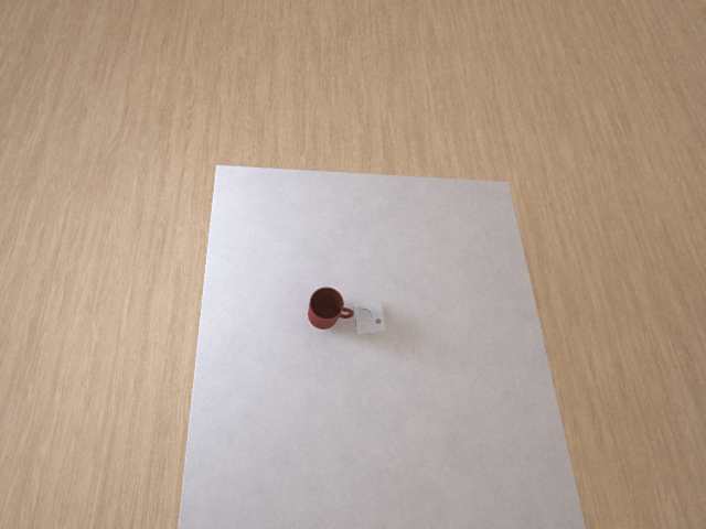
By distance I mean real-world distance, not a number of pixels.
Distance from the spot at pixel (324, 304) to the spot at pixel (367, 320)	12.0 cm
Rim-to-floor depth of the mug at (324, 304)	9.7 cm
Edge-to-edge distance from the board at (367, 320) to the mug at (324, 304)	2.5 cm
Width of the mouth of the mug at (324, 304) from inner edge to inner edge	7.6 cm
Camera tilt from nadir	24 degrees
